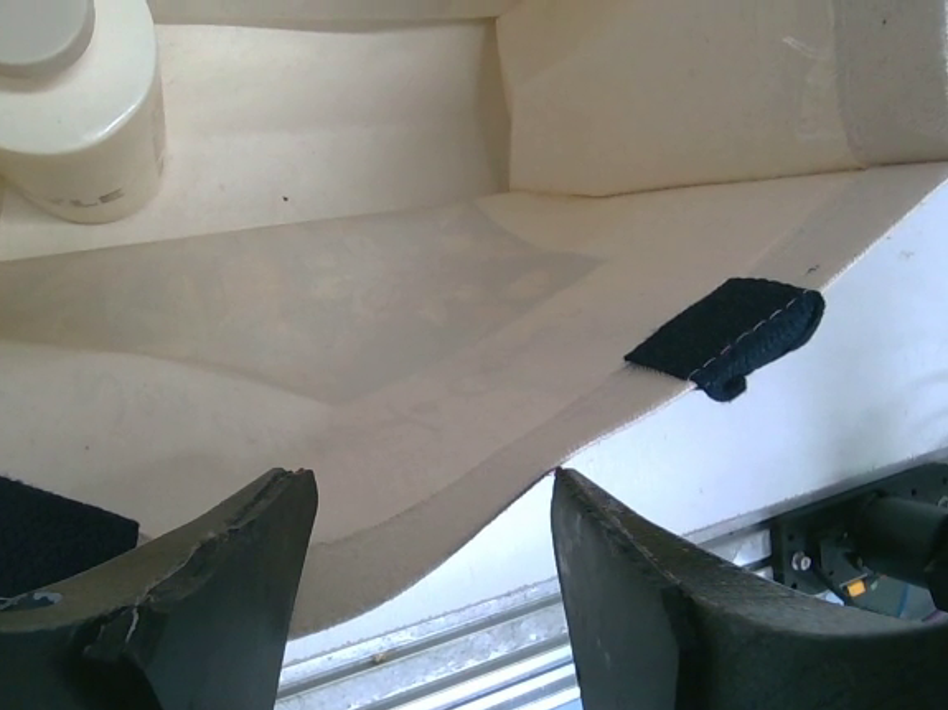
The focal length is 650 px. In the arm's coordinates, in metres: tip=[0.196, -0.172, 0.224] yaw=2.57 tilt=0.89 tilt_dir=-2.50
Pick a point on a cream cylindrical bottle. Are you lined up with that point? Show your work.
Cream cylindrical bottle: at (50, 86)
Spot straight below the gripper: (276, 414)
Error right in the image ≈ -0.084 m
Error up in the image ≈ 0.103 m
Image right, in the arm's axes = (cos(yaw), sin(yaw)) = (cos(2.57), sin(2.57)) = (-0.841, 0.541)
Image up, in the arm's axes = (-sin(yaw), cos(yaw)) = (-0.541, -0.841)
Move = error right × image right + error up × image up = -0.084 × (-0.841, 0.541) + 0.103 × (-0.541, -0.841) = (0.015, -0.132) m
Target = tip + move = (0.196, -0.172) + (0.015, -0.132) = (0.211, -0.304) m
Distance to move = √(0.015² + (-0.132)²) = 0.133 m
Lined up (within 0.02 m)? 0.133 ≥ 0.02, so no
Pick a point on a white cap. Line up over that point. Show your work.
White cap: at (17, 37)
Spot straight below the gripper: (276, 414)
Error right in the image ≈ -0.089 m
Error up in the image ≈ 0.108 m
Image right, in the arm's axes = (cos(yaw), sin(yaw)) = (cos(2.57), sin(2.57)) = (-0.841, 0.541)
Image up, in the arm's axes = (-sin(yaw), cos(yaw)) = (-0.541, -0.841)
Move = error right × image right + error up × image up = -0.089 × (-0.841, 0.541) + 0.108 × (-0.541, -0.841) = (0.016, -0.139) m
Target = tip + move = (0.196, -0.172) + (0.016, -0.139) = (0.212, -0.311) m
Distance to move = √(0.016² + (-0.139)²) = 0.140 m
Lined up to begin with (within 0.02 m)? 0.140 ≥ 0.02, so no
